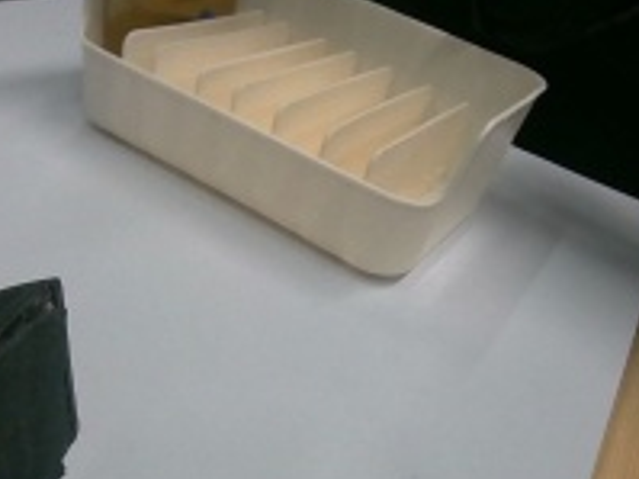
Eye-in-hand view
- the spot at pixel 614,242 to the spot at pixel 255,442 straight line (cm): 31.9
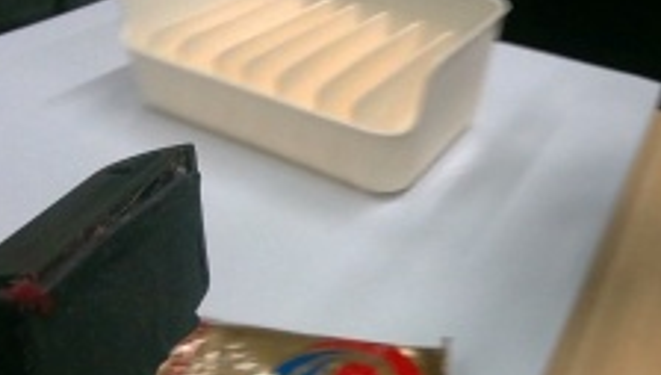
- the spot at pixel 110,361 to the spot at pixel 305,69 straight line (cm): 33.4
